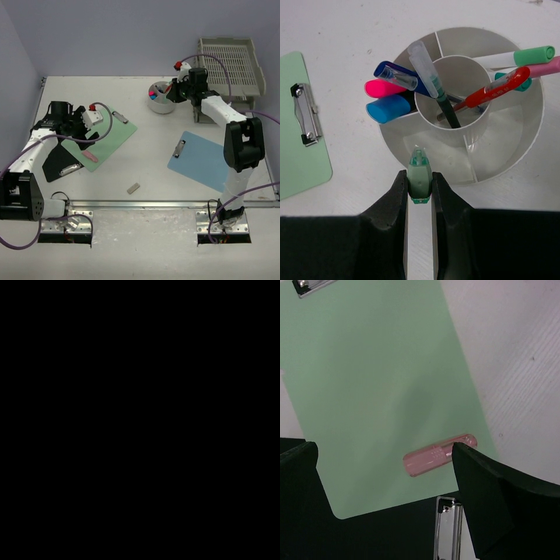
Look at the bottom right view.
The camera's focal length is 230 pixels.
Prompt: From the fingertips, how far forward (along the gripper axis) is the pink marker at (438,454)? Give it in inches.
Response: That'd be 2.1 in.

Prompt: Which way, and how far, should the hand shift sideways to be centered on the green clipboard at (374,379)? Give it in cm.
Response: From here, 1.7 cm left.

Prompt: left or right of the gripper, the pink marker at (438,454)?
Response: From what I can see, right.

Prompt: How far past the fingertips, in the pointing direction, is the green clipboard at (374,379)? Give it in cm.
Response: It's 13.2 cm.

